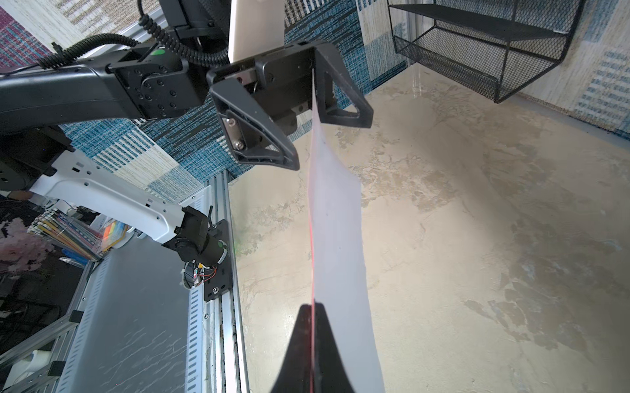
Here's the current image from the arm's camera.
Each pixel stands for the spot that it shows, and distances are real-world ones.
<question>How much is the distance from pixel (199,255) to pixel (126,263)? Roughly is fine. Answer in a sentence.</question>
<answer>Taking depth into account, pixel (199,255) and pixel (126,263) are 40 centimetres apart.</answer>
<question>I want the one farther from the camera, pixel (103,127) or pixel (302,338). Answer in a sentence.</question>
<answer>When pixel (103,127) and pixel (302,338) are compared by camera distance, the farther is pixel (103,127).</answer>
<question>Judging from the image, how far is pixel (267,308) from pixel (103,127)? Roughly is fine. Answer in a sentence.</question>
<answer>A straight line from pixel (267,308) to pixel (103,127) would be 61 centimetres long.</answer>
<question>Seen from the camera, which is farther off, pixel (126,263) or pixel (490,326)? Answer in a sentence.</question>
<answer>Between pixel (126,263) and pixel (490,326), the one lying at greater depth is pixel (126,263).</answer>
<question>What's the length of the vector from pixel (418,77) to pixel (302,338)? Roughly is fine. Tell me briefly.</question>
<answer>distance from pixel (418,77) to pixel (302,338) is roughly 74 centimetres</answer>
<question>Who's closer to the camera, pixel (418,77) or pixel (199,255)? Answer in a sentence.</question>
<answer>Of pixel (418,77) and pixel (199,255), the shallower in depth is pixel (199,255).</answer>
